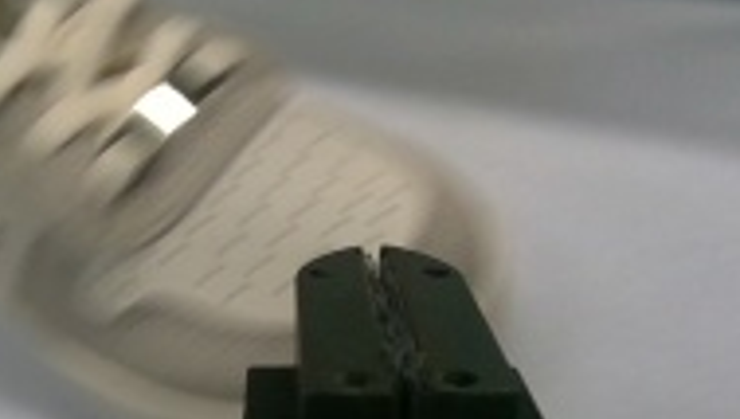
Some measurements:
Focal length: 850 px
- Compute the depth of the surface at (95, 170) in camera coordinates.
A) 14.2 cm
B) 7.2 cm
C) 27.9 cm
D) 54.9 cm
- A
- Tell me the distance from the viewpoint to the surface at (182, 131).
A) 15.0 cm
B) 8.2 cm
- A
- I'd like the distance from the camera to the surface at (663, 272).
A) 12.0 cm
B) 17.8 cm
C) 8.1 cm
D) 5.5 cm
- B
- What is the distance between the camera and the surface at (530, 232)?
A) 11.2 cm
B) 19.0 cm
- B
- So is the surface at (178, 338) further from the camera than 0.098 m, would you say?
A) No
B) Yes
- B
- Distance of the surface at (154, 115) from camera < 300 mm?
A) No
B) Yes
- B
